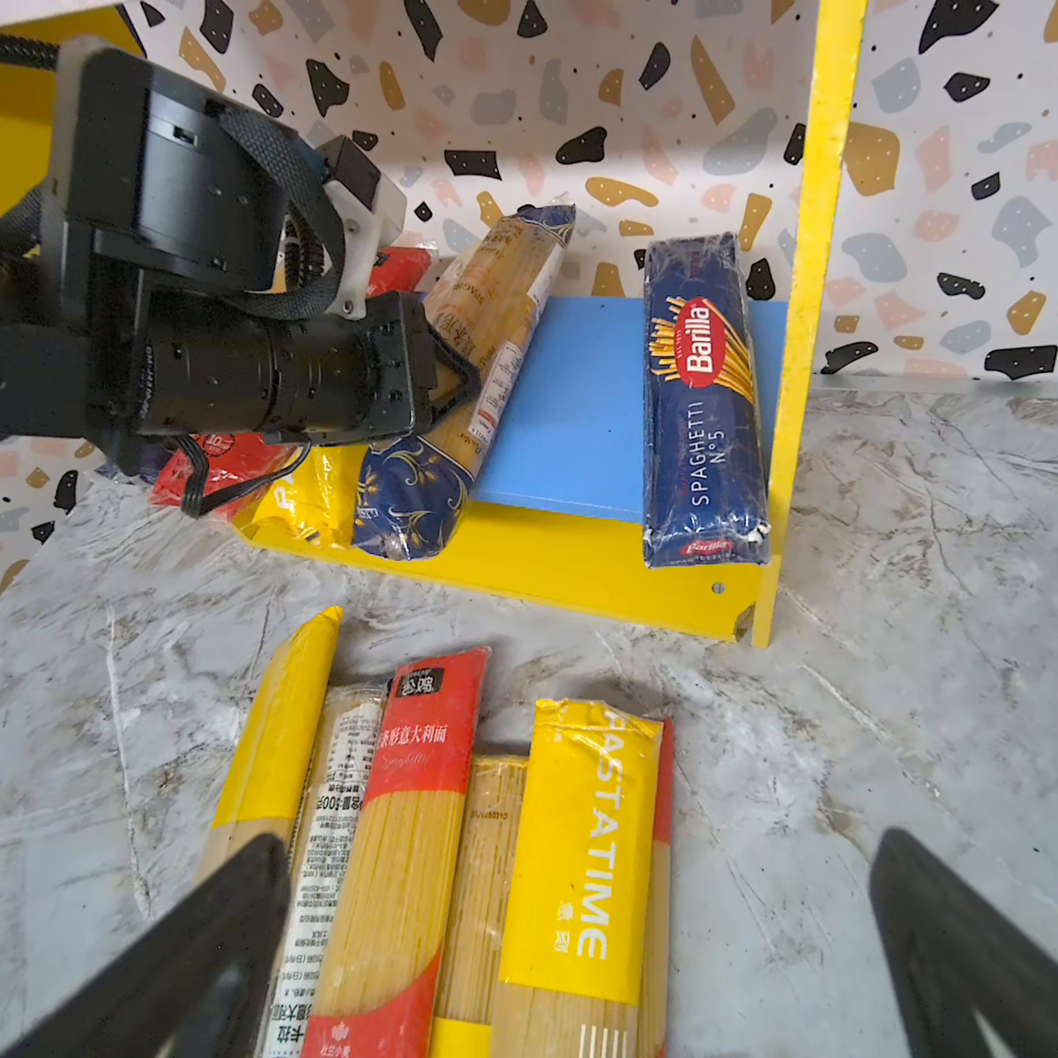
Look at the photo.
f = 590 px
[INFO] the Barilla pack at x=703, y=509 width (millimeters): 65
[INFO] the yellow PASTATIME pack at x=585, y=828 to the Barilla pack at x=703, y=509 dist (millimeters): 190
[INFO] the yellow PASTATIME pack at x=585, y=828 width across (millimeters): 80
